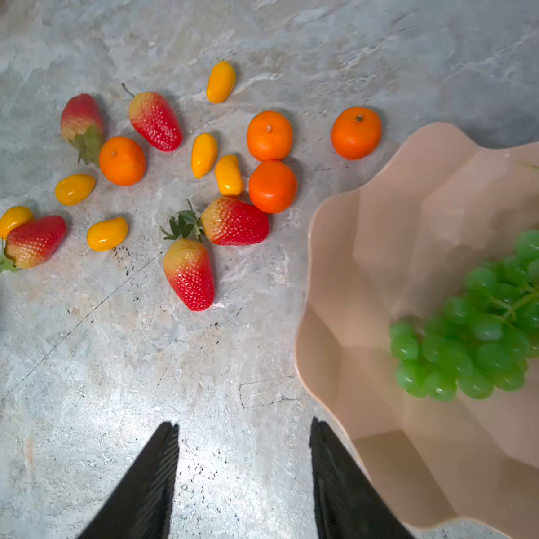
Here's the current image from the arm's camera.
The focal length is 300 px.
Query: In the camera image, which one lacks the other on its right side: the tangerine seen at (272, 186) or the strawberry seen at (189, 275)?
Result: The tangerine
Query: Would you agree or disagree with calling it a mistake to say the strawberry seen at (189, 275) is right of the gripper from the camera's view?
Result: Agree
